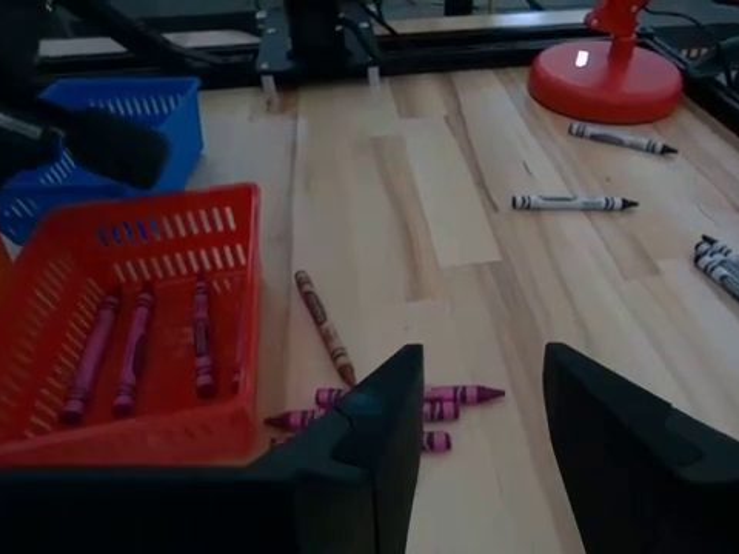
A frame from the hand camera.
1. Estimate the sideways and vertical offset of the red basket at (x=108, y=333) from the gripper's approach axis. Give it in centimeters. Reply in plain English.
Shift 19.3 cm left and 6.8 cm down.
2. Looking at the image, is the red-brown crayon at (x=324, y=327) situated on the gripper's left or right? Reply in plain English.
Left, I think.
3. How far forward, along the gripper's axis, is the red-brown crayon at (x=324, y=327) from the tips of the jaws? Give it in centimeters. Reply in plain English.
Around 15.7 cm to go.
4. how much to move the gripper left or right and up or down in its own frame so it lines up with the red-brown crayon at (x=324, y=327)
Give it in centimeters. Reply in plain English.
It's 7.5 cm left and 6.8 cm down.
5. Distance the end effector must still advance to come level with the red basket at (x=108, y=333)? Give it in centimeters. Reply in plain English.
14.9 cm forward.
